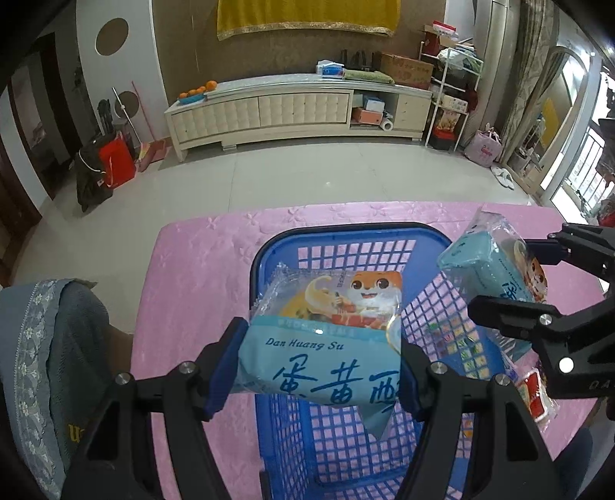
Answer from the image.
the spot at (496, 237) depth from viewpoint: 0.093 m
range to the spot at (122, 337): 0.459 m
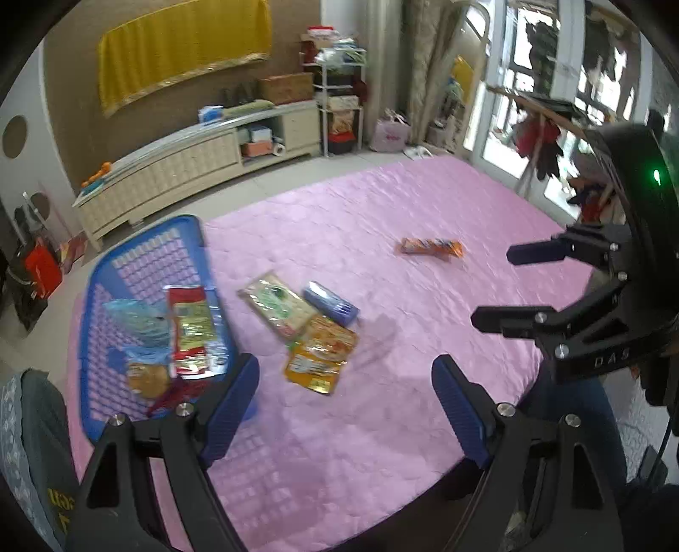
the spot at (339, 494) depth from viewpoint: 0.196 m
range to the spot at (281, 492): 0.194 m
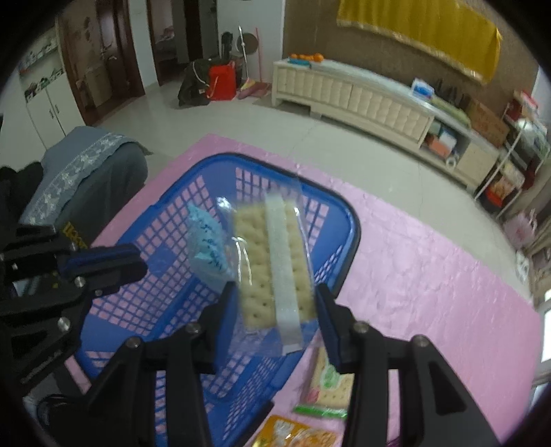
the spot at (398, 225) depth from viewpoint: 0.327 m
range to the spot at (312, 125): 1.261 m
